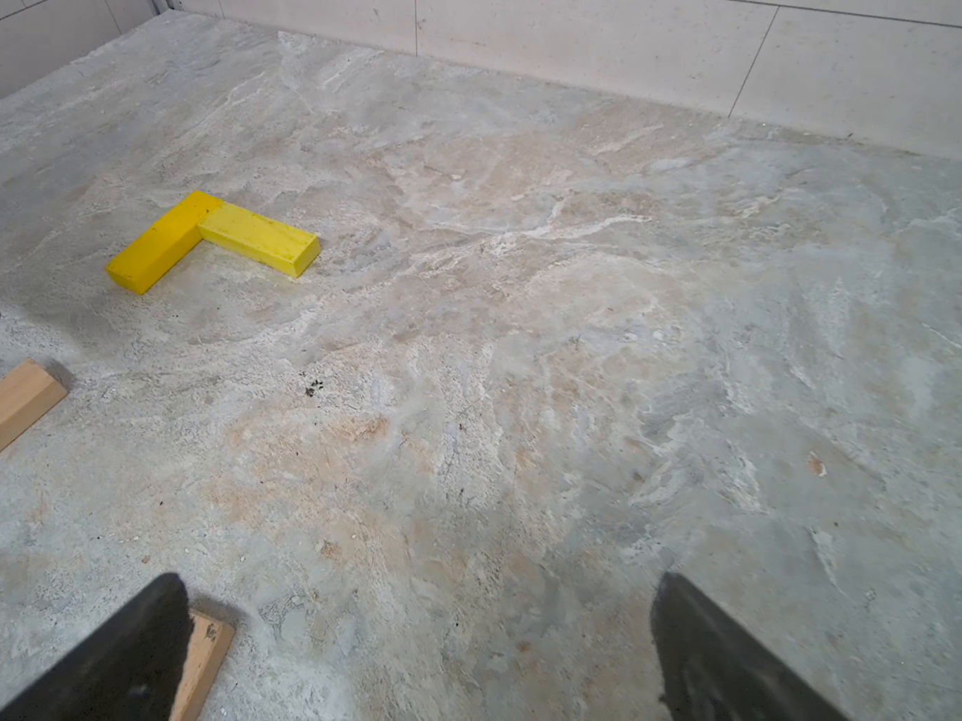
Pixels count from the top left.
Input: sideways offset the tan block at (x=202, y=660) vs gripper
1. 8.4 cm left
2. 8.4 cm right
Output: 1
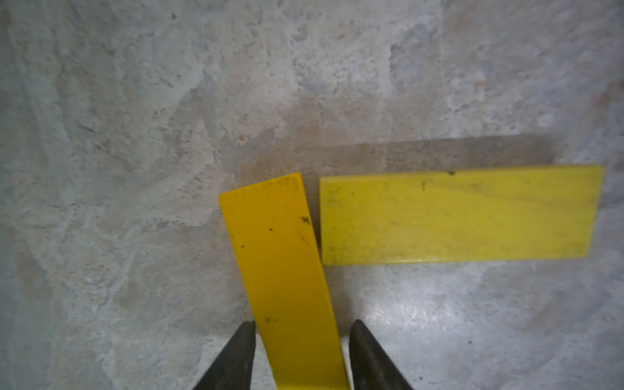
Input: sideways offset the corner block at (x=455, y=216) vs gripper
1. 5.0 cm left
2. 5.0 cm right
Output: 2
